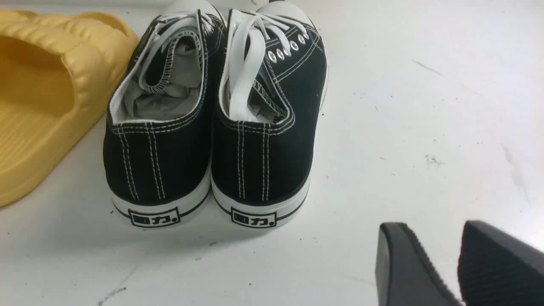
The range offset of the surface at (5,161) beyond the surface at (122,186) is 0.048 meters.
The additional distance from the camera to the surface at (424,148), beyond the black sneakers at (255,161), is 0.099 meters.
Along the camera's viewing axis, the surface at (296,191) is 0.239 meters out.
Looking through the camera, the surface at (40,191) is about 0.269 meters away.
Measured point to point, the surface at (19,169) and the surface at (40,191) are 0.021 meters apart.
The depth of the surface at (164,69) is 0.269 meters.
